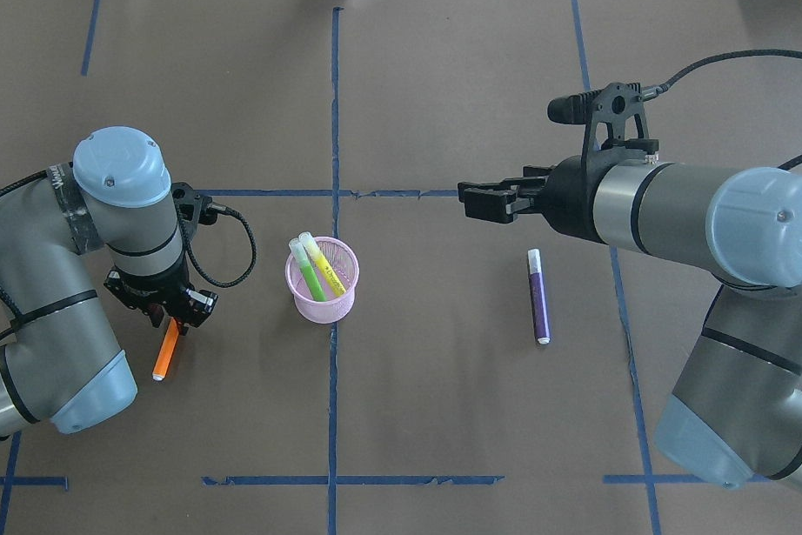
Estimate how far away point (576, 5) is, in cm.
102.4
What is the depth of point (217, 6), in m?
1.022
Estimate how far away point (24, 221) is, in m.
0.512
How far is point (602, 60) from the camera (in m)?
0.982
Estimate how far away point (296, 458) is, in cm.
76.5
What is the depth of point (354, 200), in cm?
89.5
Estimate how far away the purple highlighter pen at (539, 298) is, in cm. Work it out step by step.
Edge pixels: (534, 250), (544, 345)
Actual span ≈ 13.5 cm
Span in pixels = √((544 − 534)² + (345 − 250)²) = 96 px
Focal length ≈ 610 px
Distance = focal length × actual span ÷ span in pixels = 610 × 13.5 ÷ 96 = 85.8 cm
